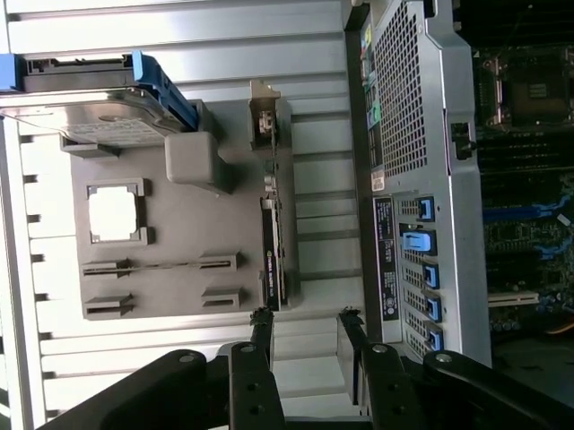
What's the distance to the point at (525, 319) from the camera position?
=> Estimated at 13.2 inches.
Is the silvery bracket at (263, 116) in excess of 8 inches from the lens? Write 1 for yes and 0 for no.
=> 1
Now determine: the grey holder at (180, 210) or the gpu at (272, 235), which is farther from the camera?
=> Farther: the grey holder
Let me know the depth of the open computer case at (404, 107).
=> I'd say 9.5 inches.
